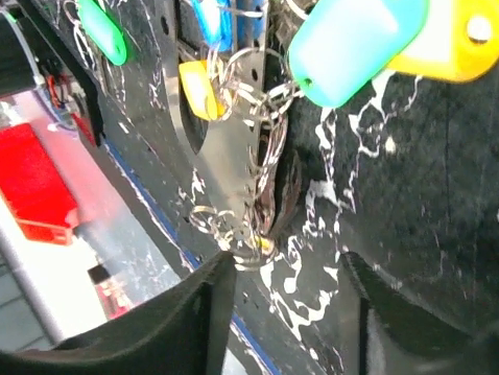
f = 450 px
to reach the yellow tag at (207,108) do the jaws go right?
no
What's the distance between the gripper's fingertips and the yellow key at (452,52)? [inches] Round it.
3in
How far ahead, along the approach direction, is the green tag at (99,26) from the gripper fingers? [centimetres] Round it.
15cm
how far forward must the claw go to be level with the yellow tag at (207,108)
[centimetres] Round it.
6cm
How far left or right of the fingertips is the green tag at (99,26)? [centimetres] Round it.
left: 10cm
